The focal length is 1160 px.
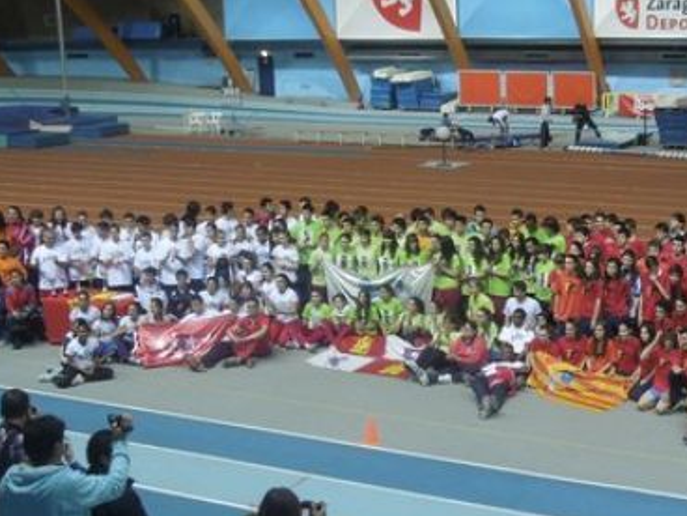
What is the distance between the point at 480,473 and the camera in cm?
1019

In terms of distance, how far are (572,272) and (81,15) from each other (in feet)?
117

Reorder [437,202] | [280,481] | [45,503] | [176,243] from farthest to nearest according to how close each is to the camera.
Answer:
[437,202], [176,243], [280,481], [45,503]

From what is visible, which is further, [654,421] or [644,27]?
[644,27]

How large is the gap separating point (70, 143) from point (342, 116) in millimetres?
8674

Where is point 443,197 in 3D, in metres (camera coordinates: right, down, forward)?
(2.07, -1.26, 24.01)

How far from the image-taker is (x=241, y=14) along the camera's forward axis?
140ft

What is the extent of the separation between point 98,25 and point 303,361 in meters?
33.6

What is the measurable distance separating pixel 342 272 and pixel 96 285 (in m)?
3.42

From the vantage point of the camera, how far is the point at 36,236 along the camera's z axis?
637 inches

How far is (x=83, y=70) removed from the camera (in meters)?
48.8

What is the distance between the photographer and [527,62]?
124 ft

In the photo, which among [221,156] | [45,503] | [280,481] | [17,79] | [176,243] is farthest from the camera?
[17,79]

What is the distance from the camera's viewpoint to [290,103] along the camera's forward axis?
133ft

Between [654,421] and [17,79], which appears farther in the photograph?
[17,79]

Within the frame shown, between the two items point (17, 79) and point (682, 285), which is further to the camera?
point (17, 79)

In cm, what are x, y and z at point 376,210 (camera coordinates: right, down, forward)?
(65, -93, 2284)

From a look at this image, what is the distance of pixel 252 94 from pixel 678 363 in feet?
108

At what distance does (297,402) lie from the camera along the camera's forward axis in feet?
40.8

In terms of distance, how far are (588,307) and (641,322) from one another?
79 centimetres

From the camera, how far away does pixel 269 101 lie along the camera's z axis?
41.3m

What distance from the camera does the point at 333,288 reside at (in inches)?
569

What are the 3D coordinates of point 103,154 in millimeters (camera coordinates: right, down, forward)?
(-6860, -3001, 34836)
